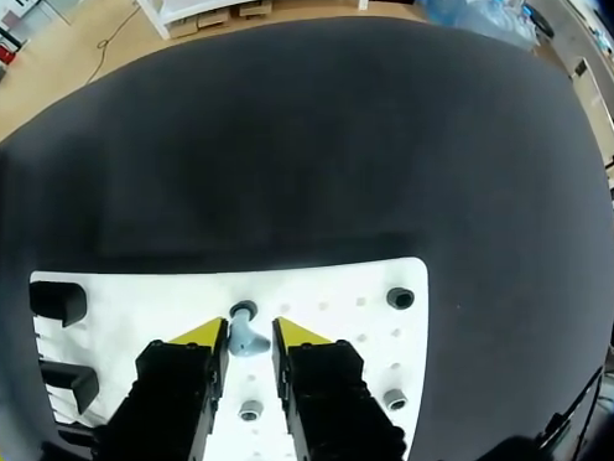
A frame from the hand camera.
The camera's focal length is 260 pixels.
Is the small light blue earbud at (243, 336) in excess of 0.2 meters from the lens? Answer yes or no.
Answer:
no
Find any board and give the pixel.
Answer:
(349, 298)
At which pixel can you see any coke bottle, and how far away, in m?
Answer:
can't see any coke bottle
